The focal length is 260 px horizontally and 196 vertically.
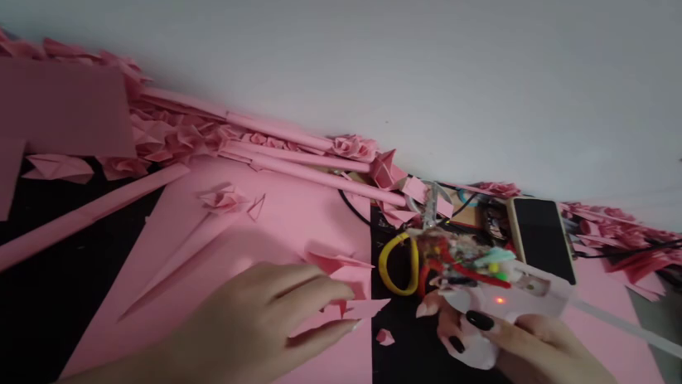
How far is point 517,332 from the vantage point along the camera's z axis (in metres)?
0.16

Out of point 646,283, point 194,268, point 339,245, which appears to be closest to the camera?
point 194,268

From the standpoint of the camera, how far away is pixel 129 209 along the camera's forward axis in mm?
214

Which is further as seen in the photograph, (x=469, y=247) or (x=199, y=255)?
(x=199, y=255)

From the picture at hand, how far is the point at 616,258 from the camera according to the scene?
481mm

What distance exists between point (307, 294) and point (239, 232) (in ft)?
0.41

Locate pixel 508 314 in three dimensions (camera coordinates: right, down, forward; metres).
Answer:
(0.112, 0.109, 0.172)

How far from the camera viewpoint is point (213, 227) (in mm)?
233

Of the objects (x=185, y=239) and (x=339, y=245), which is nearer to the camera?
(x=185, y=239)

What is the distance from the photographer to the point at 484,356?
185mm

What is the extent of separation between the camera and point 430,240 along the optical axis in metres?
0.19

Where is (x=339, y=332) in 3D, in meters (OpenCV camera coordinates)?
(-0.001, 0.120, 0.159)

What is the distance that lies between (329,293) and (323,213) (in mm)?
156

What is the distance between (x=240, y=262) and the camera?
0.731 feet

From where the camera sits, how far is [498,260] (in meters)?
0.17

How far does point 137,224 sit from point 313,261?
0.521 ft

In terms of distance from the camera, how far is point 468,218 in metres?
0.42

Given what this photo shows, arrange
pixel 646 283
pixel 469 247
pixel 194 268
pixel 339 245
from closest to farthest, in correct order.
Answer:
pixel 469 247, pixel 194 268, pixel 339 245, pixel 646 283

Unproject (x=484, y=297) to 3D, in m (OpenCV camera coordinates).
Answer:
(0.099, 0.098, 0.178)

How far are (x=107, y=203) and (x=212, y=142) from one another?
0.11m

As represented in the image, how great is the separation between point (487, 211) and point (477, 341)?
0.29 m

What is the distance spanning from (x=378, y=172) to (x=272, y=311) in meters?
0.25
